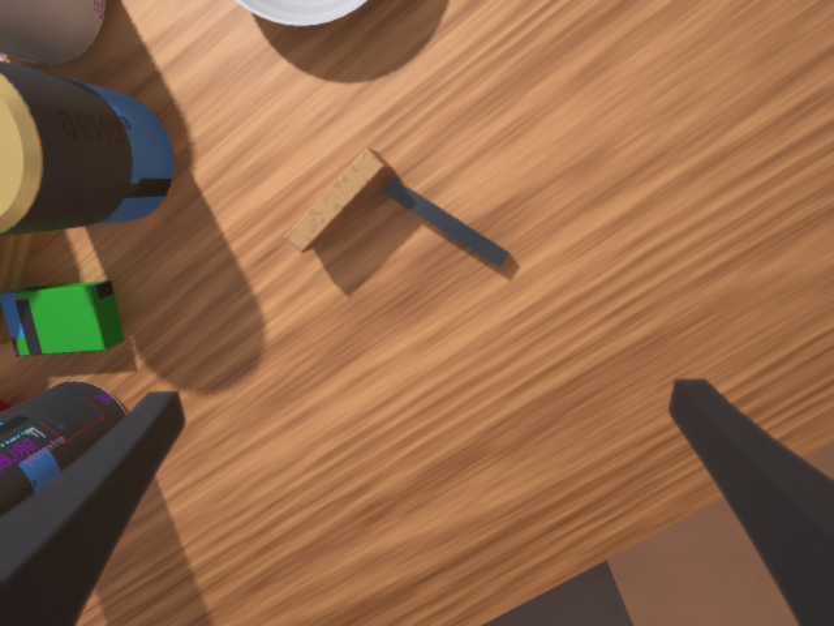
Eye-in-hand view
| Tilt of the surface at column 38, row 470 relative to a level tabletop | 90 deg |
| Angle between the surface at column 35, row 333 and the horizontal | 0 deg |
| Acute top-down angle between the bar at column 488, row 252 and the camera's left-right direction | 32 deg |
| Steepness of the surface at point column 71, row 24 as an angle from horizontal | 90 deg |
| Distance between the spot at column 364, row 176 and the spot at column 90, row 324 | 0.191 m |
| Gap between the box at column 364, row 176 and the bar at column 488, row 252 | 0.004 m |
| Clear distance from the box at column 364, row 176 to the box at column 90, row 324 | 0.128 m |
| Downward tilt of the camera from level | 76 deg |
